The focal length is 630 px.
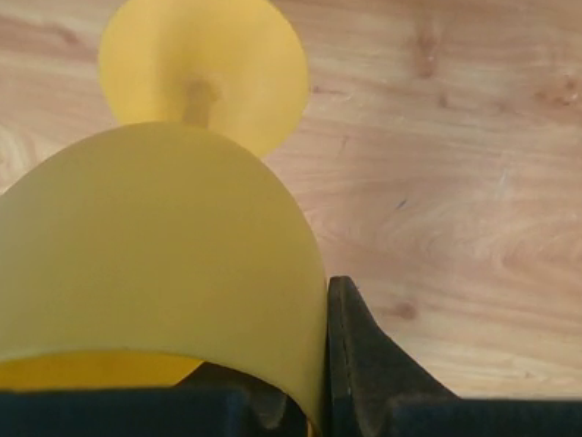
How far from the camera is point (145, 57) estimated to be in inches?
8.50

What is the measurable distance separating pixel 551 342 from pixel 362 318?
36.4 centimetres

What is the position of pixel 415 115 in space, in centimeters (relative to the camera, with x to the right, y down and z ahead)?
(7.6, -6.3, 38.0)

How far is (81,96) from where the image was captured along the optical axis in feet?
1.256

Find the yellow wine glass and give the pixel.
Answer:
(129, 252)

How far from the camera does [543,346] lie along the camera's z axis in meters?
0.427

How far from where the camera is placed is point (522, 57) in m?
0.367

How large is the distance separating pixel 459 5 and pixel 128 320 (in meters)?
0.328

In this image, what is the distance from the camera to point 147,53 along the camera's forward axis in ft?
0.707

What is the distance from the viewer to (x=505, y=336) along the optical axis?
1.397 ft

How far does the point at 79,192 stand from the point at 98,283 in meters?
0.024

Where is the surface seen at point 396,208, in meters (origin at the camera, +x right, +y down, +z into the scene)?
(0.067, -0.006, 0.399)

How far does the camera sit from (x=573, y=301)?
41.6cm

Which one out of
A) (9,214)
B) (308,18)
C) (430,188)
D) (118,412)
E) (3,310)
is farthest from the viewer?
(430,188)

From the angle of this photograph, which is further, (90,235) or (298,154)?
(298,154)

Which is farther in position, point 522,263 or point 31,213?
point 522,263

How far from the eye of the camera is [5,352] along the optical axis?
0.269 ft

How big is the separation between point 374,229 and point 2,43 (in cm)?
25.0
